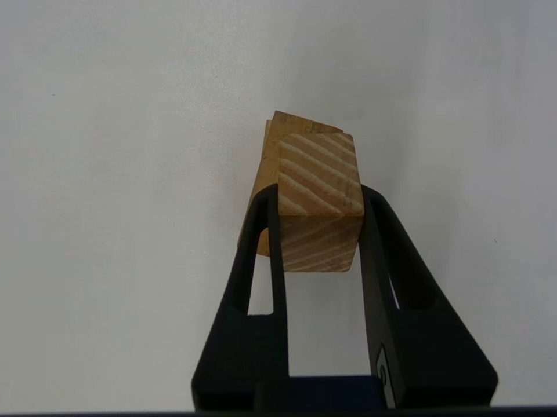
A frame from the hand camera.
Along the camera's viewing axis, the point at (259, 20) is 0.183 m out.
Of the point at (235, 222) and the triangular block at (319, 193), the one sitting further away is the point at (235, 222).
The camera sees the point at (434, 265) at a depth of 0.203 m.
